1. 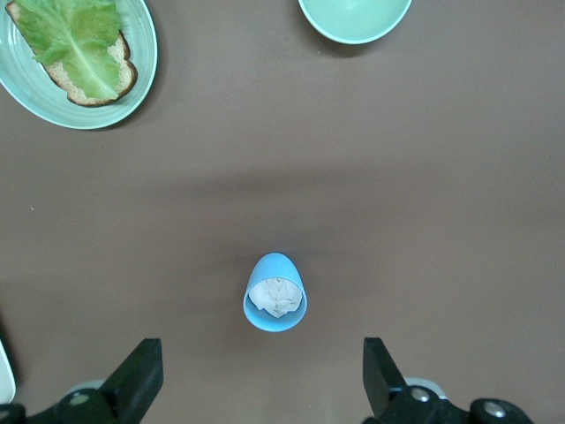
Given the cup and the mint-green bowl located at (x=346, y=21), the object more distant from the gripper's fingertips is the mint-green bowl.
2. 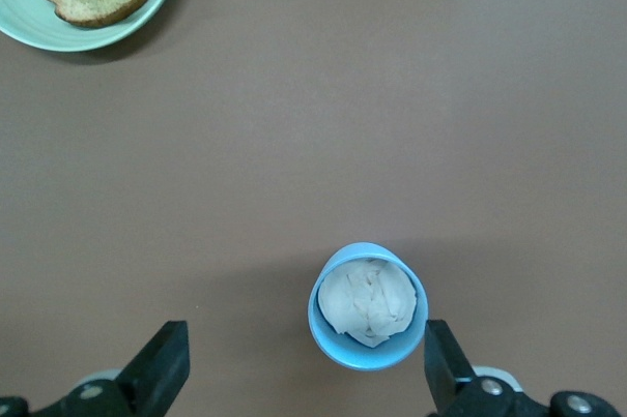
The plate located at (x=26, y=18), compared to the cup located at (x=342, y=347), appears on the left side in the image.
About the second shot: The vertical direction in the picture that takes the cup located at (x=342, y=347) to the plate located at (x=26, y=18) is up.
